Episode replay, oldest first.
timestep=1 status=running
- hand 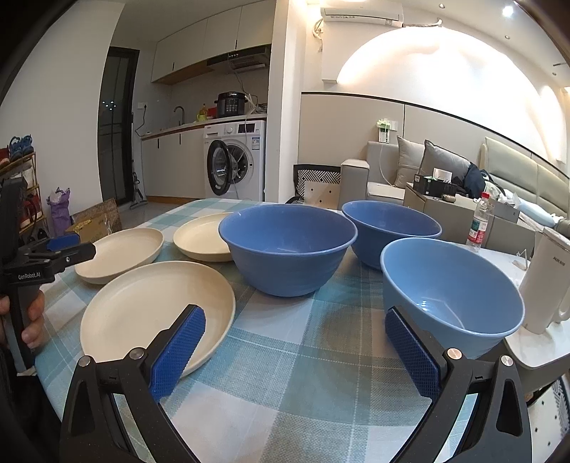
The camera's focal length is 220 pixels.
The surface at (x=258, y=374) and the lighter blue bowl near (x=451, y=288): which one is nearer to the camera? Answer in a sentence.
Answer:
That would be the surface at (x=258, y=374).
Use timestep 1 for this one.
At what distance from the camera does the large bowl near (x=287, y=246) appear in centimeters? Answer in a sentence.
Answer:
Its depth is about 33.4 centimeters.
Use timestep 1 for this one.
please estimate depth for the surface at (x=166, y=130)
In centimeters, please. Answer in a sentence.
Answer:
That's 190.0 centimeters.
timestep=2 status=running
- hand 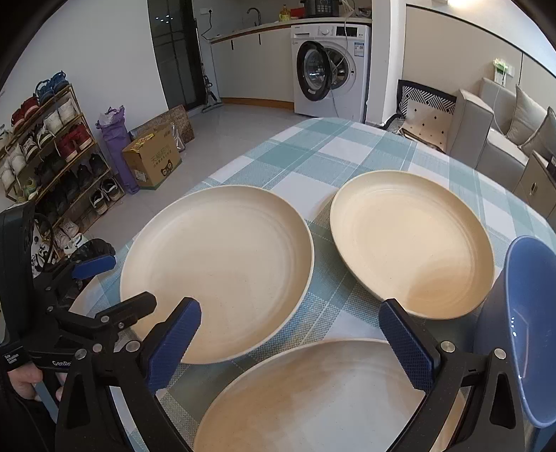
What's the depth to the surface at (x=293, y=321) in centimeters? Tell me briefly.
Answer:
Depth: 16.5 centimeters.
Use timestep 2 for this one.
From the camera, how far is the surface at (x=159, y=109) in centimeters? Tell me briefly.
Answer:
133.1 centimeters, roughly.
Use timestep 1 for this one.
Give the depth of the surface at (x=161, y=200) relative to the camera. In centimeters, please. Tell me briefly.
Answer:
Maybe 232.2 centimeters.
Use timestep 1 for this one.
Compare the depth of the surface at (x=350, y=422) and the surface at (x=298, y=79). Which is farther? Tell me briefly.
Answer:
Farther: the surface at (x=298, y=79)
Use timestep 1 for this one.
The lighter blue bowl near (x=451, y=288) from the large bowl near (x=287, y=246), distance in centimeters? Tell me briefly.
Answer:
About 24.3 centimeters.
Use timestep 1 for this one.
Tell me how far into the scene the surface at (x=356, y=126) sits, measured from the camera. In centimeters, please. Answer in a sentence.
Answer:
It's roughly 183.0 centimeters from the lens.
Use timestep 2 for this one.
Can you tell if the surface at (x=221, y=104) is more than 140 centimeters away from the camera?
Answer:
Yes.
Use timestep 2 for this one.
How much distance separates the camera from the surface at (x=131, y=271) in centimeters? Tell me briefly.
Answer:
19.3 centimeters, roughly.
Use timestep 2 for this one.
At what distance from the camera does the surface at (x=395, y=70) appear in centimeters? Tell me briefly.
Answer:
113.2 centimeters from the camera.
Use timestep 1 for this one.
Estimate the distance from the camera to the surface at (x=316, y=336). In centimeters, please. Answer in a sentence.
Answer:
That's 21.5 centimeters.
